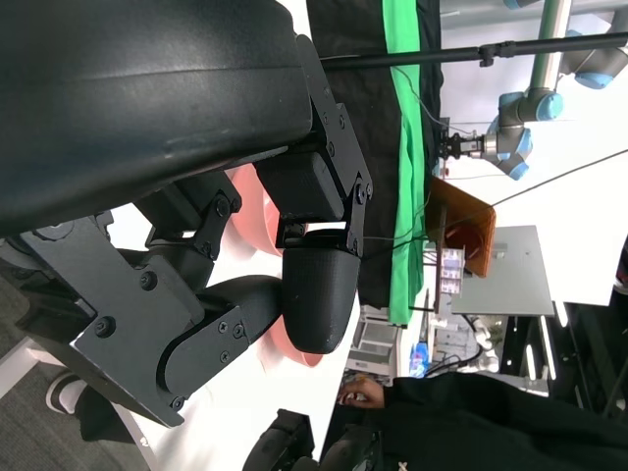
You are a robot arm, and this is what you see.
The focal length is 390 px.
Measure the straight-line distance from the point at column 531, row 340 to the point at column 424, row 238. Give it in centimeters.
357 cm.

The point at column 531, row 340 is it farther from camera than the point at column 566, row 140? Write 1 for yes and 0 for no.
1

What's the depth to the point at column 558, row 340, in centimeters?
398 cm.

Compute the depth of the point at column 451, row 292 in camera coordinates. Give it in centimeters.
116 cm.

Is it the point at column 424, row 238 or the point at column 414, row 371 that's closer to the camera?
The point at column 424, row 238.

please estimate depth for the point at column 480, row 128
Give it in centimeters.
183 cm.

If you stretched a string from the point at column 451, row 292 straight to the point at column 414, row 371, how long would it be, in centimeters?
55 cm.

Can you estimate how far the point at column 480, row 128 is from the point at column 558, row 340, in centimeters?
317 cm.

